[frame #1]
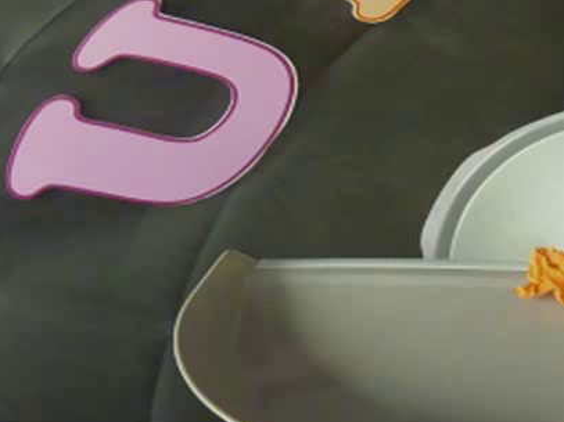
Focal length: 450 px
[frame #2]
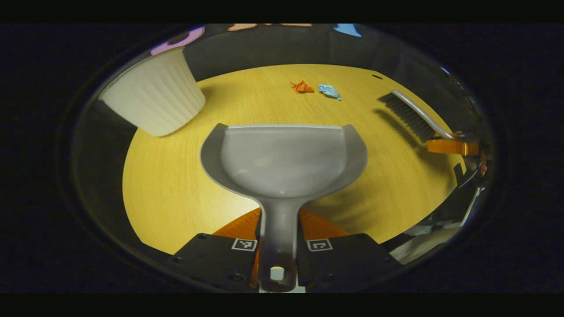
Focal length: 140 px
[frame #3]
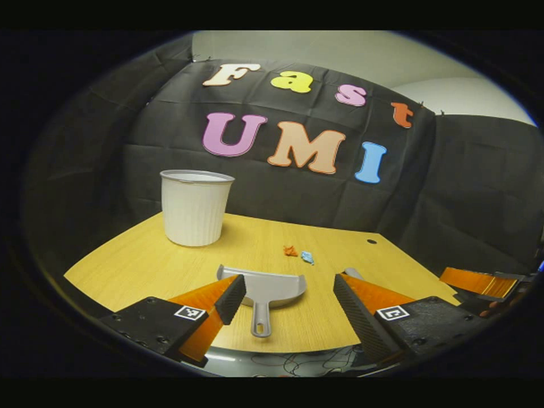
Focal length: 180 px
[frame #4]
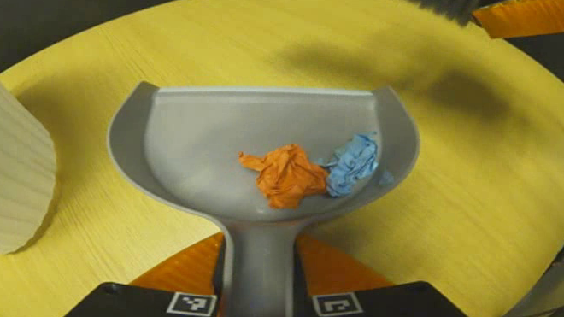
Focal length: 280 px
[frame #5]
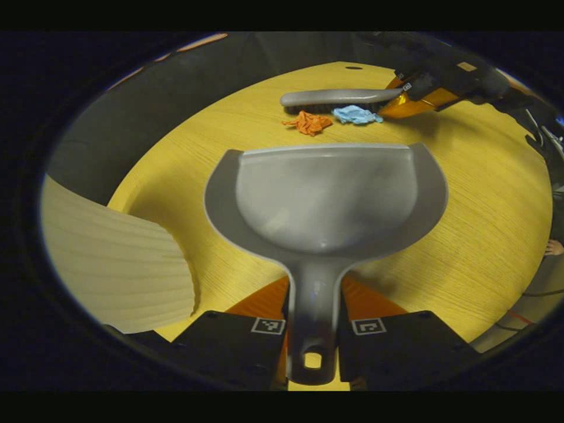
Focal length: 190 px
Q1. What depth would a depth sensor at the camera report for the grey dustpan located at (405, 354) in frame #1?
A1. Looks like 14.4 centimetres.

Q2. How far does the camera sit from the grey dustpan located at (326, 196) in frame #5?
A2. 17.7 centimetres.

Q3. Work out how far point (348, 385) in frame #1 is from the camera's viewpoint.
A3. It's 14.1 centimetres away.

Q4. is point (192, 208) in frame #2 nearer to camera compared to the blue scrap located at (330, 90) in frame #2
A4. Yep.

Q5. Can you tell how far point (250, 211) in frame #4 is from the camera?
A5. Approximately 15.1 centimetres.

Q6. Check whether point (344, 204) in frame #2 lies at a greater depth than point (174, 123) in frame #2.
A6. Nope.

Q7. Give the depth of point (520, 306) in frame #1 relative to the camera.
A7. That's 14.5 centimetres.

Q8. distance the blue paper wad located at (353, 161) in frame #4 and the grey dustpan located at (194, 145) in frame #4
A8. Around 10.0 centimetres, point to point.

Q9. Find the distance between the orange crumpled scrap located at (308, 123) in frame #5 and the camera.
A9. 23.2 centimetres or so.

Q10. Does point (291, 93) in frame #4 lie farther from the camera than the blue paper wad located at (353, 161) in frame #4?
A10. Yep.

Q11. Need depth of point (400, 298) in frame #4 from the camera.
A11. 7.3 centimetres or so.

